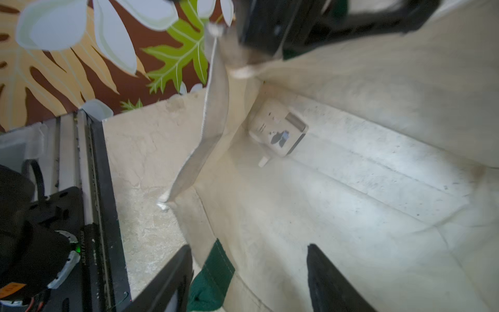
Compute the lateral displacement of the white sharpener from the center of the fingertips. Answer in cm. Count left as positive.
-4.3
How far are the tips of the gripper jaws from the strap? Answer in cm.
8.2
Determine if the end effector, advanced 30 cm along its pointing direction, would still be short of the white sharpener.
no
